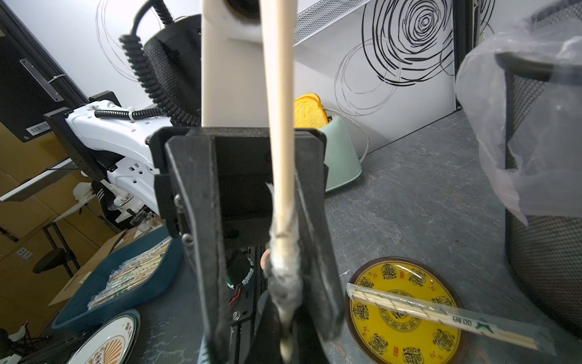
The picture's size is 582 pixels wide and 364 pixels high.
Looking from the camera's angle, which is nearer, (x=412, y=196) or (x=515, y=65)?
(x=515, y=65)

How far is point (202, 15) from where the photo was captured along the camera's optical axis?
0.086 metres

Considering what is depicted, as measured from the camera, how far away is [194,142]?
85 millimetres

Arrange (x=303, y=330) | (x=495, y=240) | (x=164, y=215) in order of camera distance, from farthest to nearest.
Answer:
1. (x=495, y=240)
2. (x=164, y=215)
3. (x=303, y=330)

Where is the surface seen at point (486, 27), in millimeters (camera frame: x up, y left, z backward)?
(379, -533, -537)

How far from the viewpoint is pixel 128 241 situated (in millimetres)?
987

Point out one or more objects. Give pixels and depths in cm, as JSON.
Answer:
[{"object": "yellow plate", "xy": [394, 343], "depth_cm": 27.0}]

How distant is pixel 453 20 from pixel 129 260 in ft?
4.001

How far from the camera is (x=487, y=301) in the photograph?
0.264 meters

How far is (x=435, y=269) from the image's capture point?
0.316 m

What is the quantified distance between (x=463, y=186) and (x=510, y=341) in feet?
0.878

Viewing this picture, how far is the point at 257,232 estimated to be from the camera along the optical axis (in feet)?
0.415

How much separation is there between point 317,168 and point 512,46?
18.4cm

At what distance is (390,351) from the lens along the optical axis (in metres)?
0.264

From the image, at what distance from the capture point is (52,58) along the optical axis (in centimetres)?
50.7

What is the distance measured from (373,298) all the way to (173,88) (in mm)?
350

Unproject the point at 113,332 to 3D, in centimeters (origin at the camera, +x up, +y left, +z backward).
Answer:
(-34.0, 41.8, -49.2)

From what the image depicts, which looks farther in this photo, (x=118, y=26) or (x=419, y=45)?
(x=419, y=45)
